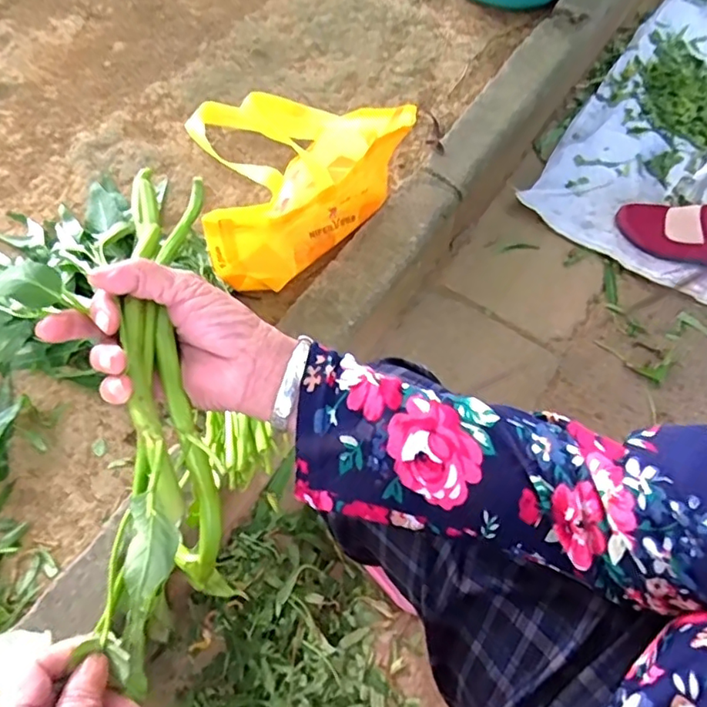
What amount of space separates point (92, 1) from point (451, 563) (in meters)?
1.249

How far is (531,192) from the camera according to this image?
1086 millimetres

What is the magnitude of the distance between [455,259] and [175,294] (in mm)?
755

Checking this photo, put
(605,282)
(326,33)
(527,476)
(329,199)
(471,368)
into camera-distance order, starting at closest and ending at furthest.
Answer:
(527,476) → (329,199) → (471,368) → (605,282) → (326,33)

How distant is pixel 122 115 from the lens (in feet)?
3.191

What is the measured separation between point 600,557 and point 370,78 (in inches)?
39.12

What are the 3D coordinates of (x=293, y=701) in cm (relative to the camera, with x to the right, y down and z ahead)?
(-6.9, 39.8, 66.2)

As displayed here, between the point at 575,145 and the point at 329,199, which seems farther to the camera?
the point at 575,145

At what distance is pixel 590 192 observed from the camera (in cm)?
112.5

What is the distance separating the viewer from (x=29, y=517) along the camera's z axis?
0.665 meters

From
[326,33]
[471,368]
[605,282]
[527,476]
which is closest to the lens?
[527,476]

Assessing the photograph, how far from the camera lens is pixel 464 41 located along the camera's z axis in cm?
116.8

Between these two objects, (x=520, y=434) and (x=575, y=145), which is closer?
(x=520, y=434)

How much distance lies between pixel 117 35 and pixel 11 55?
0.185 meters

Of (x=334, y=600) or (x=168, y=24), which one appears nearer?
(x=334, y=600)

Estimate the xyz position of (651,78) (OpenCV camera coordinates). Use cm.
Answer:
(70.1, -64.7, 136.5)

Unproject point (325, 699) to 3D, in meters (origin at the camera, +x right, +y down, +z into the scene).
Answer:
(-0.032, 0.398, 0.666)

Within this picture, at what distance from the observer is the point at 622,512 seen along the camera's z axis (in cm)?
28.7

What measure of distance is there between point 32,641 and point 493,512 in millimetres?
284

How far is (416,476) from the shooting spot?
32.0 centimetres

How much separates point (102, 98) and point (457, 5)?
2.456 ft

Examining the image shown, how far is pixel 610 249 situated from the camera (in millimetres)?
1033

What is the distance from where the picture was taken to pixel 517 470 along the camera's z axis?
31.3 centimetres
